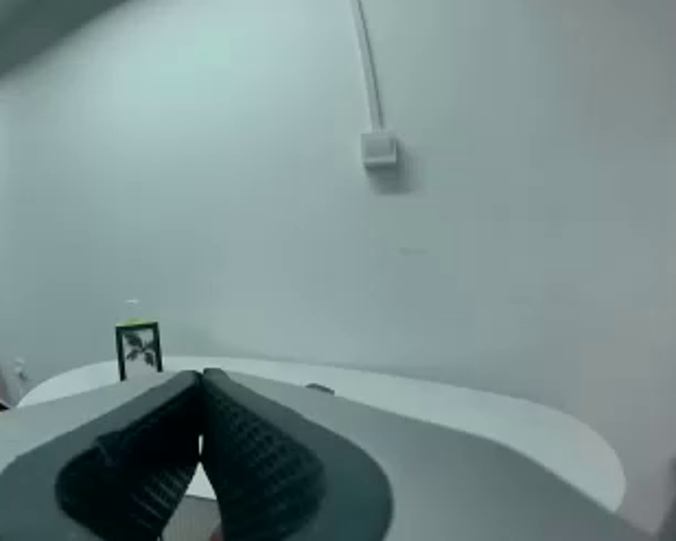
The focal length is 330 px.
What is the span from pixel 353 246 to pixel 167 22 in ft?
3.652

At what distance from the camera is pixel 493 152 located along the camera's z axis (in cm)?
87.8

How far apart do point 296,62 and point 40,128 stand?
138.5 centimetres

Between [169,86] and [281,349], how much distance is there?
100.6 centimetres

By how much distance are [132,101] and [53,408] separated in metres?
1.375

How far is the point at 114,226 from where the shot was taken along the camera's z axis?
1079 millimetres

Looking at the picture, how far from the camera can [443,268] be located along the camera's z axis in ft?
3.050

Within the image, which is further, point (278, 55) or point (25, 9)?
point (25, 9)

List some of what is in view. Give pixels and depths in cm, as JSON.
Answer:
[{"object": "table", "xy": [478, 410], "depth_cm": 73.6}]

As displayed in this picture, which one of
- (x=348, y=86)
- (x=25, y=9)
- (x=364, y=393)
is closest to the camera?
(x=364, y=393)

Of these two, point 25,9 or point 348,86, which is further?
point 25,9

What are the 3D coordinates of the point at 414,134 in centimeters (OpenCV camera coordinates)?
(22.3, -35.6, 90.0)

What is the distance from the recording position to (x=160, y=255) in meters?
1.055

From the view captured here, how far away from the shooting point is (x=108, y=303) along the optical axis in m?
1.116

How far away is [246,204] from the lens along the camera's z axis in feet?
3.245

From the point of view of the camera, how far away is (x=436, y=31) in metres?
0.852

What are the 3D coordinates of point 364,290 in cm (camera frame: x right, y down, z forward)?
(7.2, 5.4, 96.3)

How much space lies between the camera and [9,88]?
113.7cm
